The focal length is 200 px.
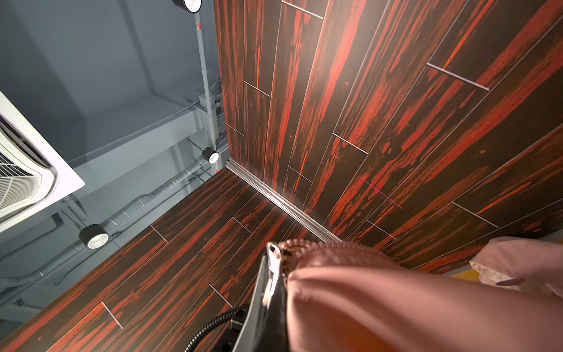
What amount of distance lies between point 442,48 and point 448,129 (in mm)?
147

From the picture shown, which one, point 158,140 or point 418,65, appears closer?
point 418,65

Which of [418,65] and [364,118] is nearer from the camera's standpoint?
[418,65]

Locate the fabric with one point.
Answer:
(396, 304)

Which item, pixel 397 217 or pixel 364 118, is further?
pixel 397 217

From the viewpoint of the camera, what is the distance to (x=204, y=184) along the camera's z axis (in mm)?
937

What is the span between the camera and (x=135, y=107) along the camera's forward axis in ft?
7.41

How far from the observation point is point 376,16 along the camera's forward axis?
1.226 ft

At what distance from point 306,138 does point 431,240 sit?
0.47m

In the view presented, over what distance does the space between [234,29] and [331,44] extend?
0.30 metres

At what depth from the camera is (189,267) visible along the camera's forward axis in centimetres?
71.8

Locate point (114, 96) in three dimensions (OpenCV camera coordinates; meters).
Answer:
(-1.849, -0.782, 2.107)

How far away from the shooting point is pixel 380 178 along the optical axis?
1.849 feet

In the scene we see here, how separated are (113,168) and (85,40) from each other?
42.03 inches

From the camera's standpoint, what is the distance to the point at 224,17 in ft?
1.84

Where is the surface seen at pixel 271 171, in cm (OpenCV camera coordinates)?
(-6.9, -1.1, 86.8)

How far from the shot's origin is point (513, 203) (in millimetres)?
421

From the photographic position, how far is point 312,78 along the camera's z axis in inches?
20.15
